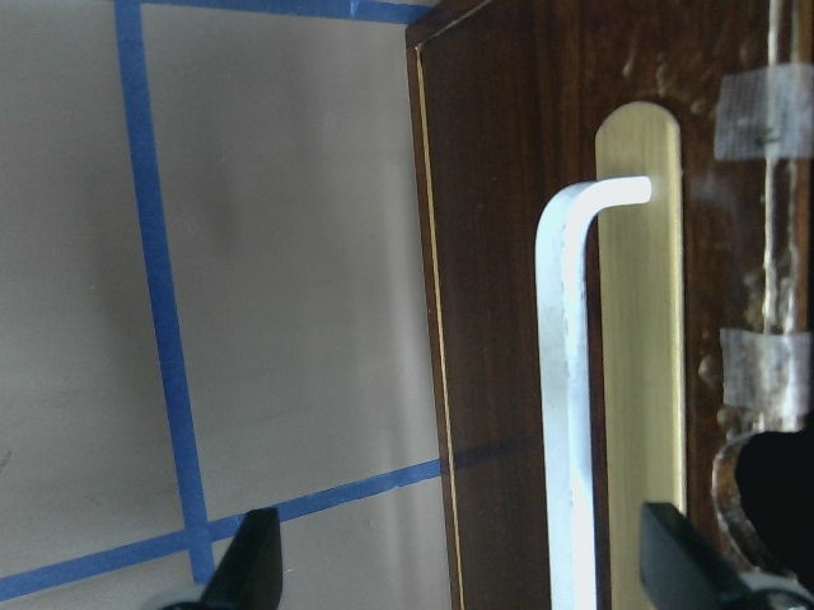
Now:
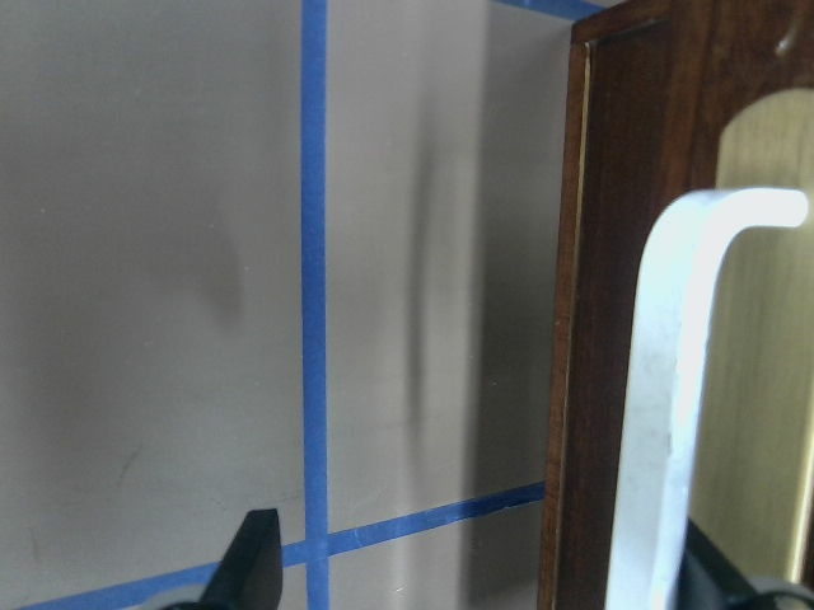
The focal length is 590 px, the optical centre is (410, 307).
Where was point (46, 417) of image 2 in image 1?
out of view
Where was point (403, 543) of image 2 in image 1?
[290, 526]
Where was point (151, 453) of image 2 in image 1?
[21, 458]
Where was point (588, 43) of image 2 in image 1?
[417, 47]
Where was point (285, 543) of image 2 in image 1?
[165, 533]
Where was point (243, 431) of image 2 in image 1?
[109, 433]
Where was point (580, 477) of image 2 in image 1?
[458, 454]
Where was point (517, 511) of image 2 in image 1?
[407, 490]
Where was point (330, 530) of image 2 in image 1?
[209, 519]
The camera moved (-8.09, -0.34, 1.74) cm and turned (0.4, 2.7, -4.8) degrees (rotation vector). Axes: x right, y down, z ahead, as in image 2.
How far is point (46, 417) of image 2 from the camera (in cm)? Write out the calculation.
Match in image 1: out of view, so can't triangulate
Depth ≈ 19.6 cm
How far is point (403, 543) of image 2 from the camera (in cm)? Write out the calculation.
Match in image 1: (290, 526)
Lens distortion: small
With the camera's turn undone = (290, 526) rotated by (-0.4, -2.7, 4.8) degrees = (242, 521)
Disparity in x = 242 - 403 = -161 px
Pixels from centre = 242 - 410 = -168 px
Depth = (focal length · move right - pixels from centre · move ahead) / disparity = (590 · (-8.09) - (-168) · 1.74) / (-161) = (-4773.1 - (-292.32)) / (-161) = -4480.78 / (-161) = 27.8 cm
